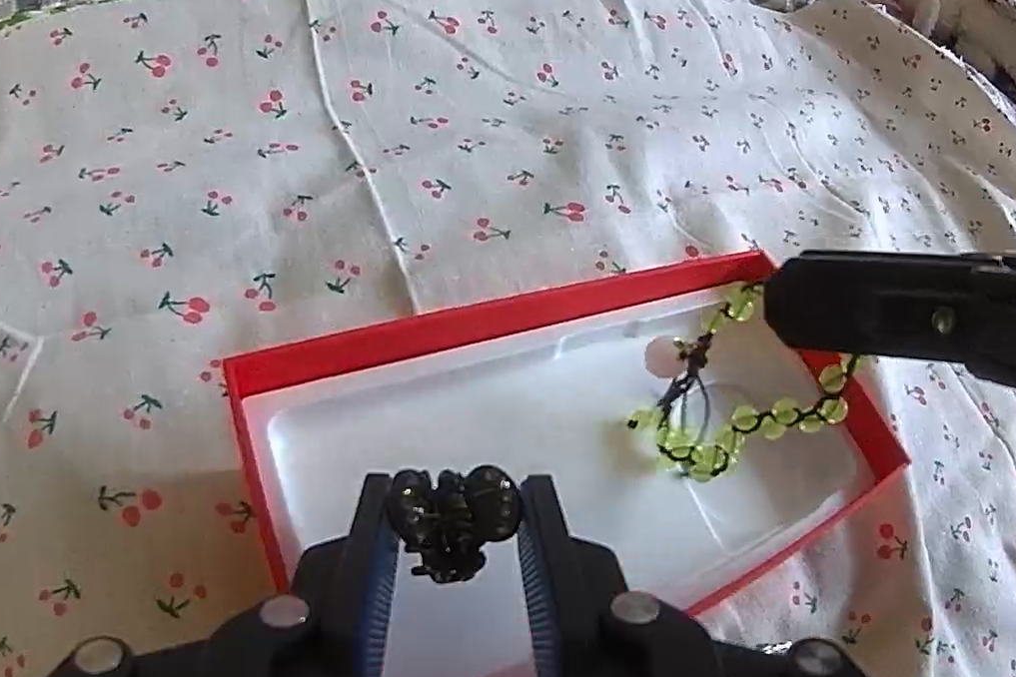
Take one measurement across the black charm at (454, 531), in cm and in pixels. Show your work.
Actual span ≈ 2.2 cm
Opposite edges: (451, 470), (457, 582)
Apparent span = √((457 − 451)² + (582 − 470)²) = 112 px
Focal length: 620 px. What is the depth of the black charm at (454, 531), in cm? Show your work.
Distance = focal length × actual span / apparent span = 620 × 2.2 / 112 = 12.2 cm
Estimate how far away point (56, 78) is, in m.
0.233
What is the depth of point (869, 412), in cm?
16.2
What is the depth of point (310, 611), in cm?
7.8
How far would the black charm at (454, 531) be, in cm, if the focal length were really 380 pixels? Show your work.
Distance = focal length × actual span / apparent span = 380 × 2.2 / 112 = 7.5 cm
